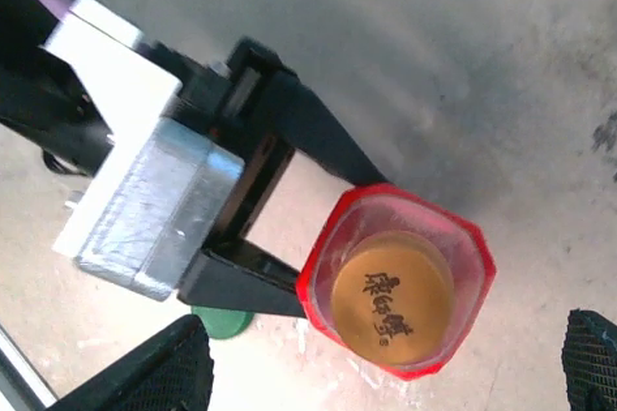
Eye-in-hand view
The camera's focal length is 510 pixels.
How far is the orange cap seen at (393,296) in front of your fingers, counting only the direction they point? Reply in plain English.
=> About 1.1 in.
